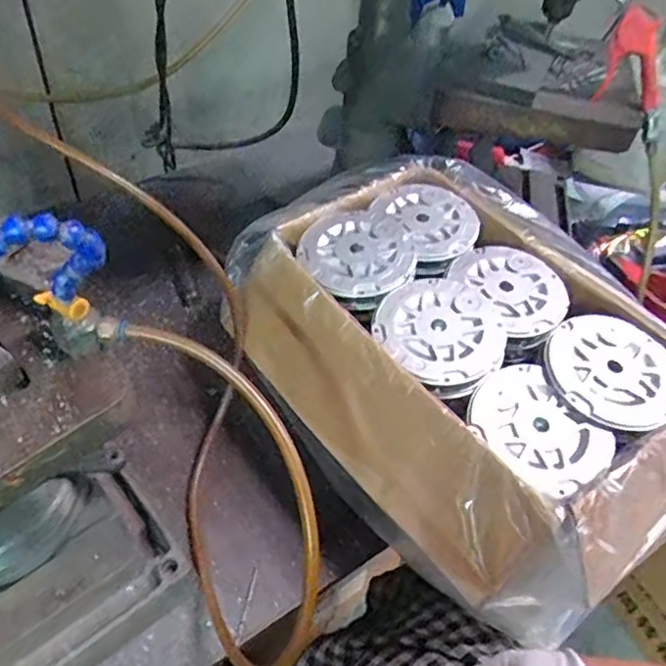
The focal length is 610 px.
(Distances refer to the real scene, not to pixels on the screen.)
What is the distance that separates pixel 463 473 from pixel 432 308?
19.0 cm

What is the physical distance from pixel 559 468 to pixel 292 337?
0.306 m

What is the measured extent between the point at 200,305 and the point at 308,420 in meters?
0.353

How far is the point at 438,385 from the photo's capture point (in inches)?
24.05

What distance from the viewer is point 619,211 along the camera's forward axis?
107.4cm

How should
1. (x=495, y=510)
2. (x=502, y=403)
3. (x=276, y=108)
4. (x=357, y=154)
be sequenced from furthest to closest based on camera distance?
(x=276, y=108), (x=357, y=154), (x=502, y=403), (x=495, y=510)

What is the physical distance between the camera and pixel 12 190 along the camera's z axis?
1099mm

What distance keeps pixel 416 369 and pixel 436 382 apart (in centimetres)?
2.3

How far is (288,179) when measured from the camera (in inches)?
42.67

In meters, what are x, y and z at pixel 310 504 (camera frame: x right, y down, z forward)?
(-0.016, 0.125, 0.445)

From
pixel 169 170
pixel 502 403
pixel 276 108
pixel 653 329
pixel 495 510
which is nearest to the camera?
pixel 495 510

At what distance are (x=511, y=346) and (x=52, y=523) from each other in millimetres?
509

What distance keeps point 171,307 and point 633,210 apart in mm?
799

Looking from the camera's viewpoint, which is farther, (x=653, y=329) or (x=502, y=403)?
(x=653, y=329)

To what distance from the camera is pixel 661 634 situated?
47.36 inches

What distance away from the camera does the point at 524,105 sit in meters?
0.757

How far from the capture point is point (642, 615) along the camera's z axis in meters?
1.218

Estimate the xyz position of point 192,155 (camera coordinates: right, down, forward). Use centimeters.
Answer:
(-26.1, -33.0, 113.5)

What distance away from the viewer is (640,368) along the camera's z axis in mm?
619

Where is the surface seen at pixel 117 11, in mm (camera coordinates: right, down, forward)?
(-377, -562, 1067)

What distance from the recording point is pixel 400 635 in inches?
25.12

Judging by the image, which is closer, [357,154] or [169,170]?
[357,154]

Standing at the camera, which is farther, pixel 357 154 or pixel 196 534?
pixel 357 154
